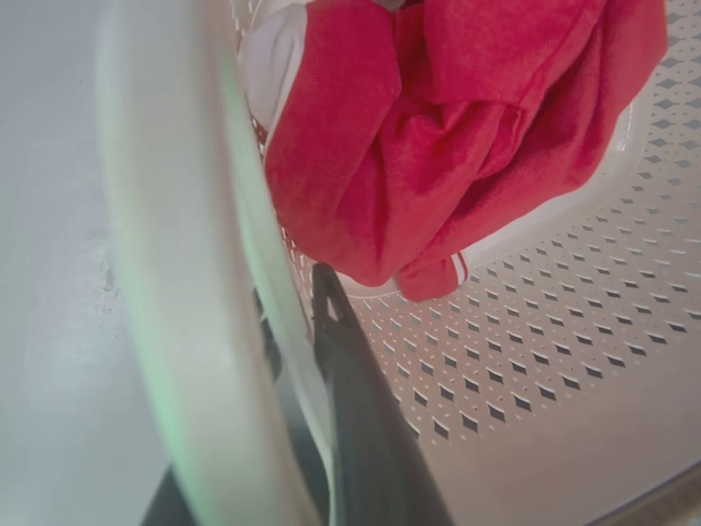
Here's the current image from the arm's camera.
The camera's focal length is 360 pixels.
Operator: How do the surface at (471, 226) and the surface at (507, 310) compare, which is closer to the camera?
Robot: surface at (471, 226)
Operator: Which is farther from the spot the photo was taken from, the surface at (14, 315) or the surface at (550, 227)?
Robot: surface at (550, 227)
Operator: camera-to-surface at (475, 340) minus camera-to-surface at (572, 166)? Answer in centimetres.
Robot: 3.8
Operator: Find the depth of the surface at (60, 54). Answer in centimetres.
Robot: 22.2
Operator: Straight-line distance, the surface at (14, 315) to the surface at (507, 310)? Answer in centimetres.
Robot: 36.0
